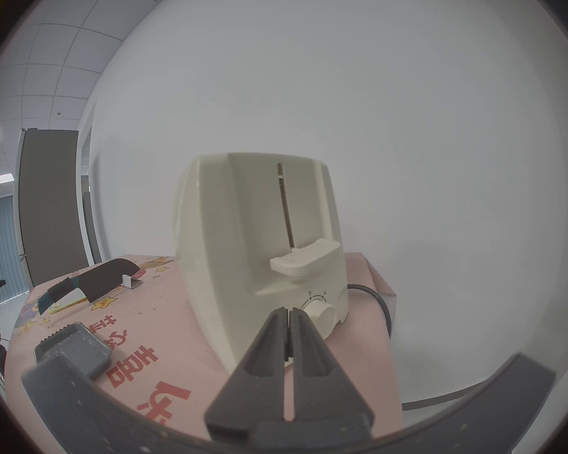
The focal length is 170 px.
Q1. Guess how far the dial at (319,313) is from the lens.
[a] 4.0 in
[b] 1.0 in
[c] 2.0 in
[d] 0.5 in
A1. a

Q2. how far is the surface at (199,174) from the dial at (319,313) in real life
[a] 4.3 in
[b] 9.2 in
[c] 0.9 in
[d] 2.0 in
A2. a

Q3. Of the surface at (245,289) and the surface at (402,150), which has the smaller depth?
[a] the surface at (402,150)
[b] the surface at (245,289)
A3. b

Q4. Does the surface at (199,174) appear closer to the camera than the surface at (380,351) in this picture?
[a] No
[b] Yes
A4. b

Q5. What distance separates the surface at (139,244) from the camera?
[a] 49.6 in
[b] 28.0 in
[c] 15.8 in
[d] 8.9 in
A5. b

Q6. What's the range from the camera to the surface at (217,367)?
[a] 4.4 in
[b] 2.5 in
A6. a

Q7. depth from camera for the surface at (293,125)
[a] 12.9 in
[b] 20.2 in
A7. a

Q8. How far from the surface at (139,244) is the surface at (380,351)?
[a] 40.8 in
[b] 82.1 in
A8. a

